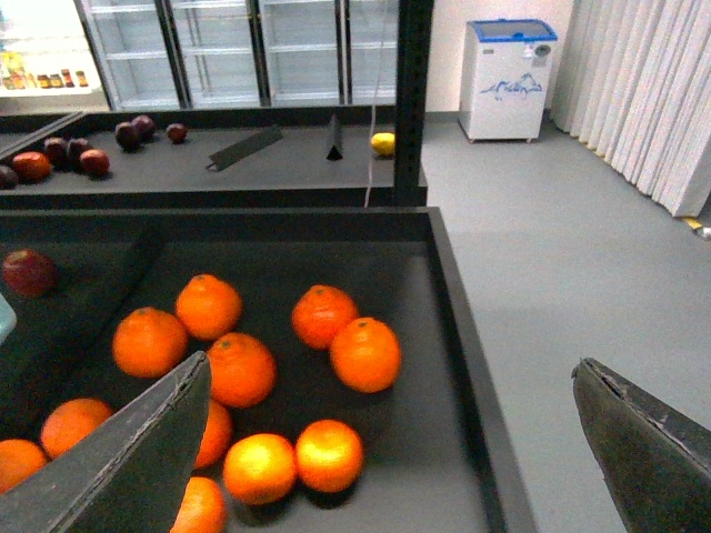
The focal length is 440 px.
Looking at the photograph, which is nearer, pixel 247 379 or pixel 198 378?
pixel 198 378

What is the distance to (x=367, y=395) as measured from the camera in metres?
0.597

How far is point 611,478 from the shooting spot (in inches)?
3.42

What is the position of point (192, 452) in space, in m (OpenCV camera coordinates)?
(-0.033, 0.037, 0.090)

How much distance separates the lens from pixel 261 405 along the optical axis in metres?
0.582

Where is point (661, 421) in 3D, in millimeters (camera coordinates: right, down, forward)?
(53, 26, 75)

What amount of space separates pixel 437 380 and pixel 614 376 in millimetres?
545

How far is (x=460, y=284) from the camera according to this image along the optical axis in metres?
0.716

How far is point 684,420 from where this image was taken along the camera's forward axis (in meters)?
0.076

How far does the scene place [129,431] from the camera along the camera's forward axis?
72mm

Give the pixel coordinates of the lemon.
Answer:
(383, 143)

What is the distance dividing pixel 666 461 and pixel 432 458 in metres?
0.479

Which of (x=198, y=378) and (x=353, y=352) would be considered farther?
(x=353, y=352)

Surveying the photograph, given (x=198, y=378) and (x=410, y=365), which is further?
(x=410, y=365)

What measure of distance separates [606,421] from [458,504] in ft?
1.439

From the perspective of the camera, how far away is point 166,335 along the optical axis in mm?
611

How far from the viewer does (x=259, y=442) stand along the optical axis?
18.43 inches
